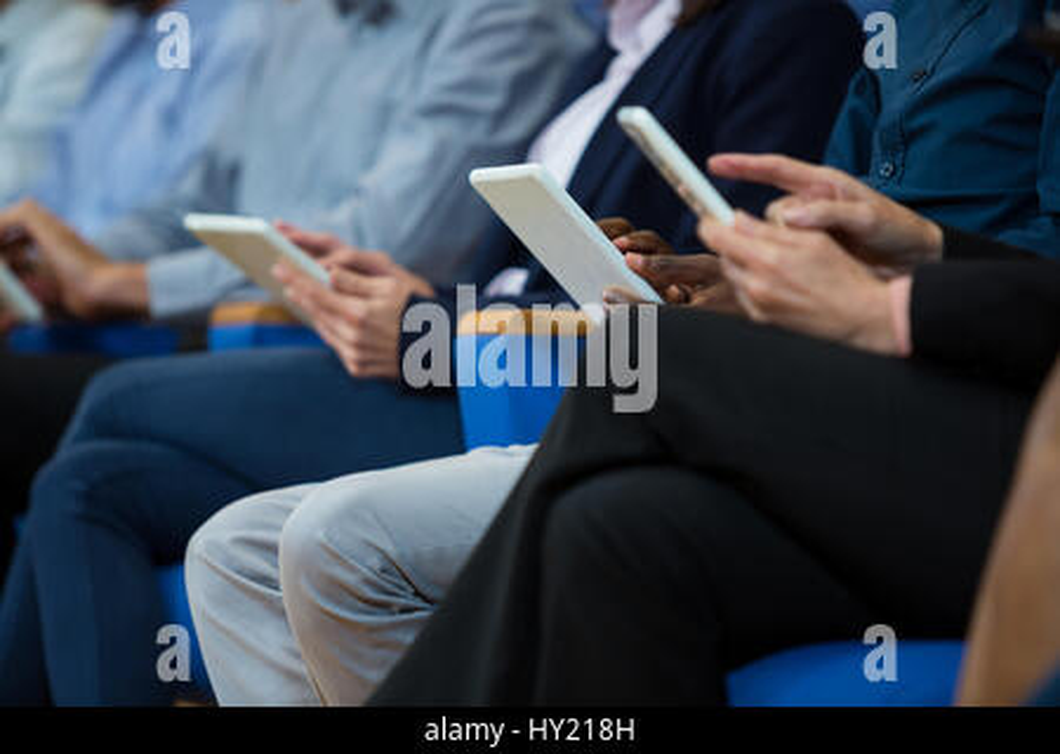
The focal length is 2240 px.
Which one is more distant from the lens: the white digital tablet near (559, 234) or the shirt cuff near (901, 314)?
the white digital tablet
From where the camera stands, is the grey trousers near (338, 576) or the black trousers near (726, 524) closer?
the black trousers
